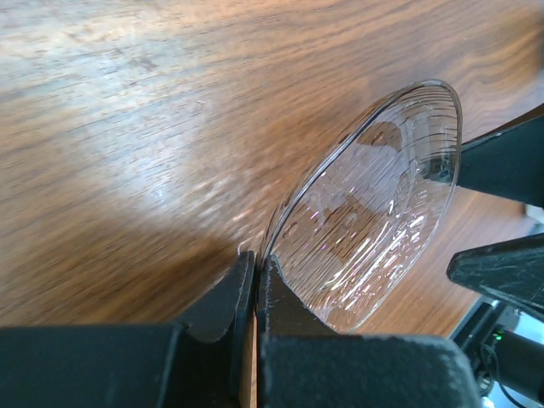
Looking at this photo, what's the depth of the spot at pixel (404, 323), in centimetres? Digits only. 27.8
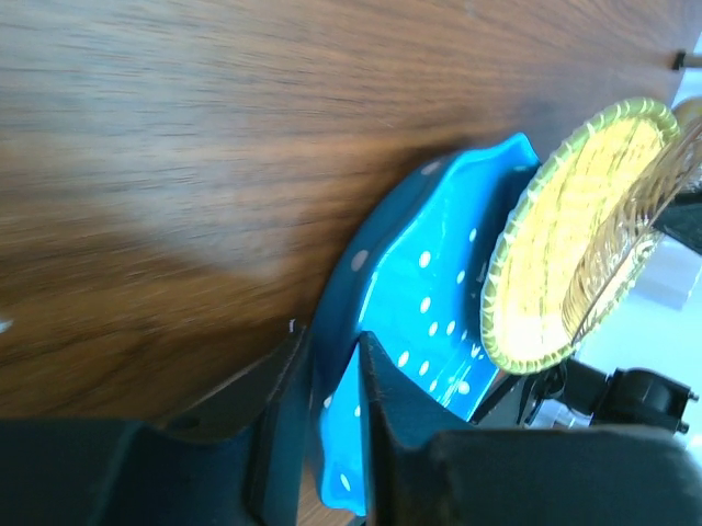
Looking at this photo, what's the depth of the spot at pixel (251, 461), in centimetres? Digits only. 7.2
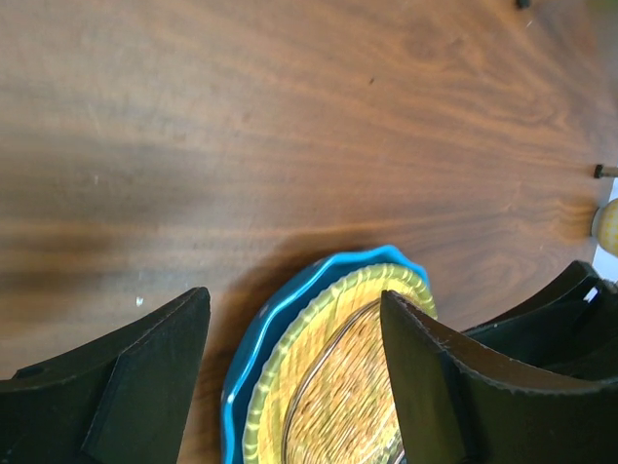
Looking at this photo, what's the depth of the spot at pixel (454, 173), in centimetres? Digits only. 33.2
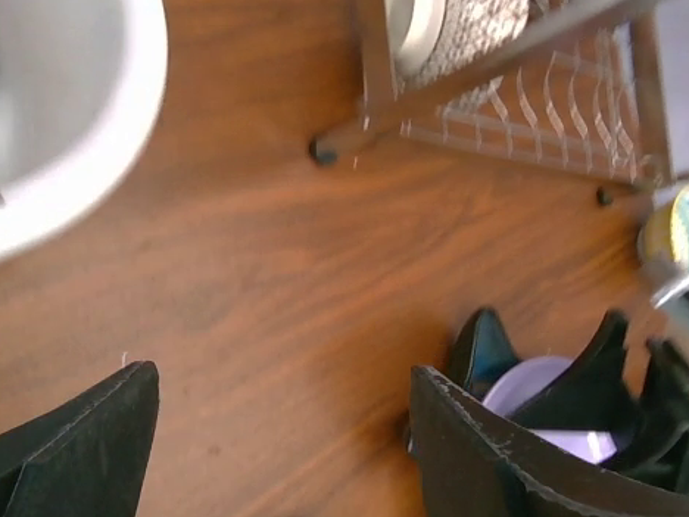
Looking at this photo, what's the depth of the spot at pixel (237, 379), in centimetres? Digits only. 37.4
